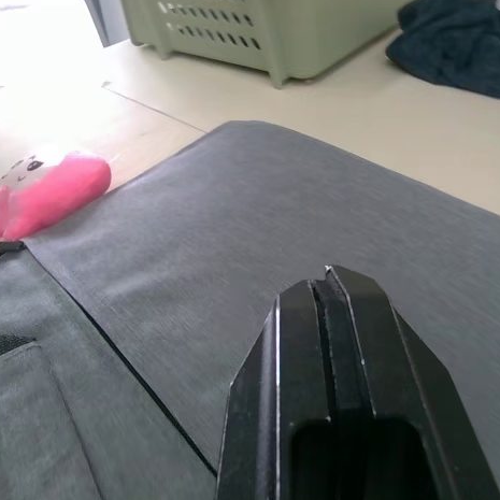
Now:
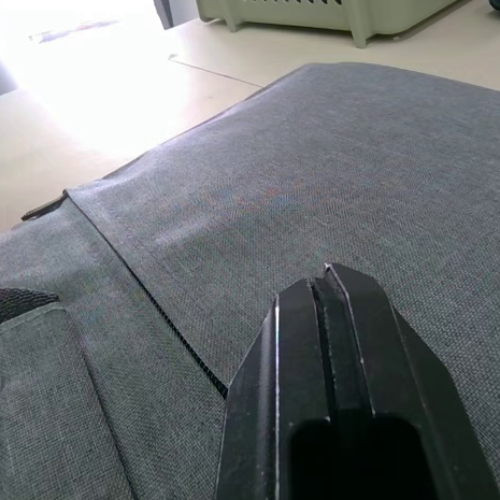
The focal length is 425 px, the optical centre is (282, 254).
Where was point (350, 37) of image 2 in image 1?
[268, 77]
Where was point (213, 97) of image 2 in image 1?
[146, 134]
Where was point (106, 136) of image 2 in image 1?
hidden
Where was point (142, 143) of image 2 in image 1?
hidden
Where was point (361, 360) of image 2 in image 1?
on the gripper
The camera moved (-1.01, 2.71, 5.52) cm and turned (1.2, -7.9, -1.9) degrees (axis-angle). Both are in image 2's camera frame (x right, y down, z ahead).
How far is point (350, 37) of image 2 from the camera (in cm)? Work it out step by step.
Match in image 1: (268, 77)
Lens distortion: small
With the camera's turn undone = (268, 77) rotated by (-1.2, 7.9, 1.9) degrees = (332, 87)
Disparity in y = 87 − 37 = 50 px
Pixels from centre = 87 − 254 = -167 px
Depth = (focal length × move down − pixels from centre × move ahead) / disparity = (425 × 2.71 − (-167) × 5.52) / 50 = (1151.75 − (-921.84)) / 50 = 2073.59 / 50 = 41.5 cm
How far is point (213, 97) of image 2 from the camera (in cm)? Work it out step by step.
Match in image 1: (146, 134)
Lens distortion: small
With the camera's turn undone = (146, 134) rotated by (-1.2, 7.9, 1.9) degrees = (213, 144)
Disparity in y = 144 − 97 = 47 px
Pixels from centre = 144 − 254 = -110 px
Depth = (focal length × move down − pixels from centre × move ahead) / disparity = (425 × 2.71 − (-110) × 5.52) / 47 = (1151.75 − (-607.2)) / 47 = 1758.95 / 47 = 37.4 cm
